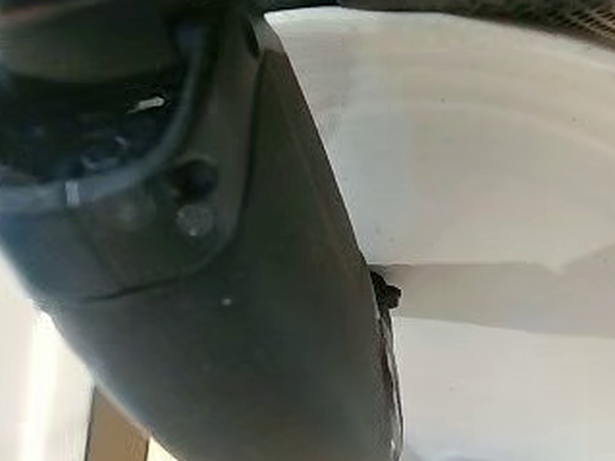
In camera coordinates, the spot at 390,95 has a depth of 8.3 cm.
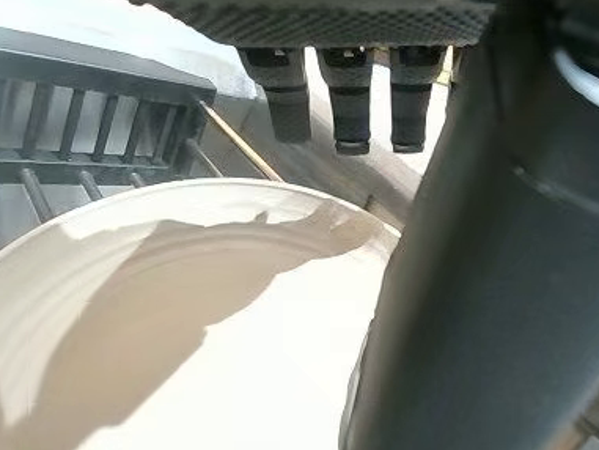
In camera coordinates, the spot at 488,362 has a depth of 6.6 cm.
